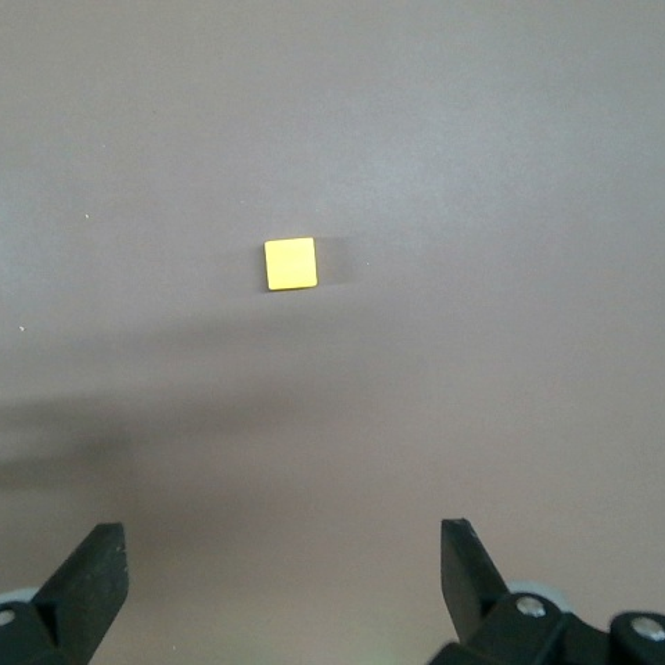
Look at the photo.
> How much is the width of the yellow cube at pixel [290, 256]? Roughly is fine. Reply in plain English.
The yellow cube at pixel [290, 256] has a width of 2 in.
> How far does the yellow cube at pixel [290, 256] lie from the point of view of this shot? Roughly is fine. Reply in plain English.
Seen from the camera, the yellow cube at pixel [290, 256] lies at a depth of 22 in.
